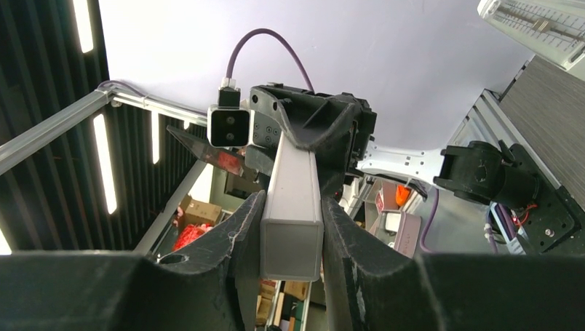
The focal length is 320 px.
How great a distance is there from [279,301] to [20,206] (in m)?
2.629

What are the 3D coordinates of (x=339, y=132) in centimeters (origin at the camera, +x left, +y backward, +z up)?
(-3.5, -23.2, 2.4)

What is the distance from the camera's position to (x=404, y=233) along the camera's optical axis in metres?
0.812

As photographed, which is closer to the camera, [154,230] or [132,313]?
[132,313]

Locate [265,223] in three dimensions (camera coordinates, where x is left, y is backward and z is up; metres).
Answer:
(0.010, -0.118, -0.022)

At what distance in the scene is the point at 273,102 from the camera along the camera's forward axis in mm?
269

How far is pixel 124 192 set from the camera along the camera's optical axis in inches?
138.96

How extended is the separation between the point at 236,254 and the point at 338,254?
0.025 metres

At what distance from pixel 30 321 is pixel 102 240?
3.996m

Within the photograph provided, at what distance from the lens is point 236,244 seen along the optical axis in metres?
0.084

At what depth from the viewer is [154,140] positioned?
149.25 inches

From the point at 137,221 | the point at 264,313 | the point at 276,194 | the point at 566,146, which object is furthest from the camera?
the point at 137,221

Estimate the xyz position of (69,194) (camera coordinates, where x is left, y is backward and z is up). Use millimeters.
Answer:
(1915, -2720, -250)

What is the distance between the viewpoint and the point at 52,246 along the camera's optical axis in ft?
8.735

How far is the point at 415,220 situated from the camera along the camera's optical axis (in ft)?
2.694

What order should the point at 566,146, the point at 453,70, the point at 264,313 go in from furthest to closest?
1. the point at 264,313
2. the point at 453,70
3. the point at 566,146

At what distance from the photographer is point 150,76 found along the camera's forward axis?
840 millimetres

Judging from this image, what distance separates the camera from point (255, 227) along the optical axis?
10.7 cm

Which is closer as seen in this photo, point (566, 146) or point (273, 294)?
point (566, 146)

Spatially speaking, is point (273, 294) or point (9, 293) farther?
point (273, 294)

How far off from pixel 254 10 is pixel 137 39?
31.6 cm

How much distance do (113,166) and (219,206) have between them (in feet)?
5.359

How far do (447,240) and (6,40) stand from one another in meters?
2.429
